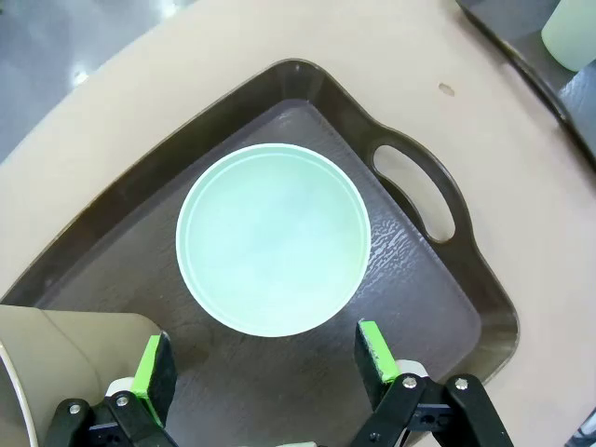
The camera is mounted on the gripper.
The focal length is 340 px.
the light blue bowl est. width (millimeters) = 115
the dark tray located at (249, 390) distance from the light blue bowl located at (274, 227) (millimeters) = 122
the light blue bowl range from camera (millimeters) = 235
